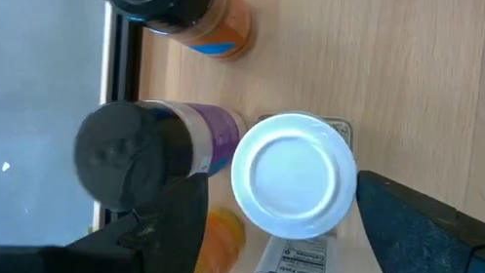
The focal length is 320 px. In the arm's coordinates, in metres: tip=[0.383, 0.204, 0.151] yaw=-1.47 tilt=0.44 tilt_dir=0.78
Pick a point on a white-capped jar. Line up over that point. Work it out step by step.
White-capped jar: at (295, 175)
Going straight down, the gripper lands at: (282, 184)
Offset right in the picture ≈ 0.004 m
Offset up in the picture ≈ 0.003 m
Picture right, in the arm's axes = (cos(yaw), sin(yaw)) = (cos(-1.47), sin(-1.47)) = (0.101, -0.995)
Picture up, in the arm's axes = (-sin(yaw), cos(yaw)) = (0.995, 0.101)
Move = offset right × picture right + offset up × picture up = 0.004 × (0.101, -0.995) + 0.003 × (0.995, 0.101) = (0.003, -0.004) m
Target = tip + move = (0.383, 0.204) + (0.003, -0.004) = (0.386, 0.200) m
Distance to move = √(0.003² + (-0.004)²) = 0.005 m
Lined up to begin with (within 0.02 m)? 0.005 < 0.02, so yes
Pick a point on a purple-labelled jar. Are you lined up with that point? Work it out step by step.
Purple-labelled jar: at (203, 136)
Going straight down, the gripper lands at: (282, 184)
Offset right in the picture ≈ -0.044 m
Offset up in the picture ≈ 0.014 m
Picture right, in the arm's axes = (cos(yaw), sin(yaw)) = (cos(-1.47), sin(-1.47)) = (0.101, -0.995)
Picture up, in the arm's axes = (-sin(yaw), cos(yaw)) = (0.995, 0.101)
Move = offset right × picture right + offset up × picture up = -0.044 × (0.101, -0.995) + 0.014 × (0.995, 0.101) = (0.009, 0.045) m
Target = tip + move = (0.383, 0.204) + (0.009, 0.045) = (0.392, 0.249) m
Distance to move = √(0.009² + 0.045²) = 0.046 m
Lined up (within 0.02 m)? 0.046 ≥ 0.02, so no
